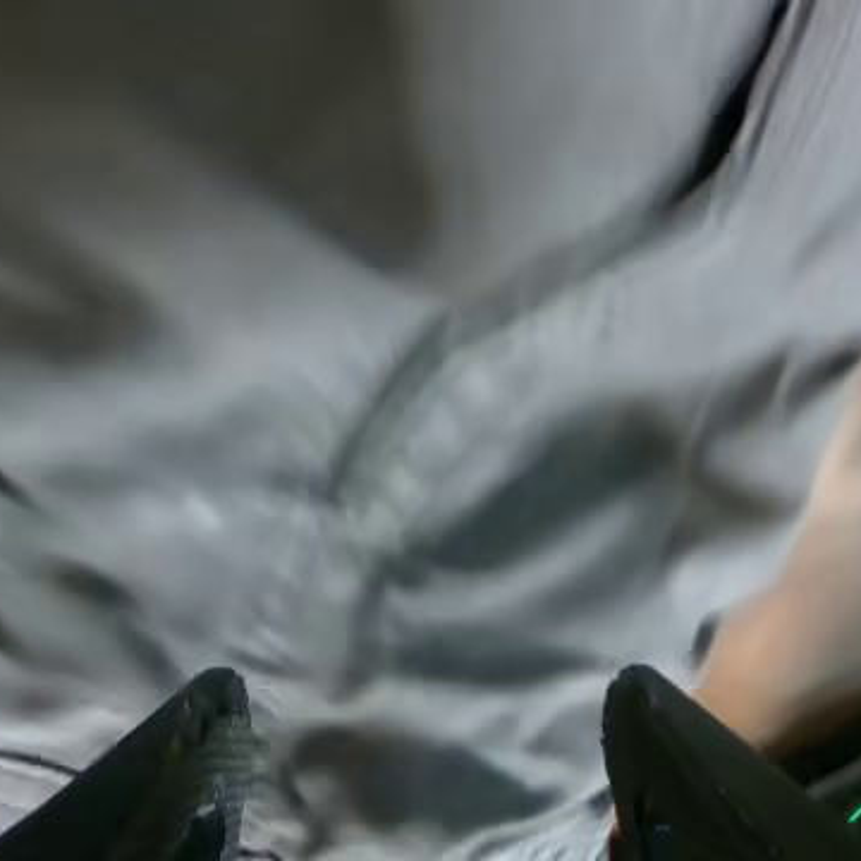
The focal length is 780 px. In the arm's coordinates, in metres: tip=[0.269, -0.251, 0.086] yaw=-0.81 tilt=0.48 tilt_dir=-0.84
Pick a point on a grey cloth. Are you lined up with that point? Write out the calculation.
Grey cloth: pixel (235, 343)
Going straight down, the gripper lands at: (224, 409)
Gap right in the picture ≈ 0.005 m
Gap up in the picture ≈ 0.015 m
Picture right, in the arm's axes = (cos(yaw), sin(yaw)) = (cos(-0.81), sin(-0.81)) = (0.689, -0.724)
Picture up, in the arm's axes = (-sin(yaw), cos(yaw)) = (0.724, 0.689)
Move = gap right × picture right + gap up × picture up = 0.005 × (0.689, -0.724) + 0.015 × (0.724, 0.689) = (0.014, 0.007) m
Target = tip + move = (0.269, -0.251) + (0.014, 0.007) = (0.283, -0.244) m
Distance to move = √(0.014² + 0.007²) = 0.016 m
Lined up (within 0.02 m)? 0.016 < 0.02, so yes
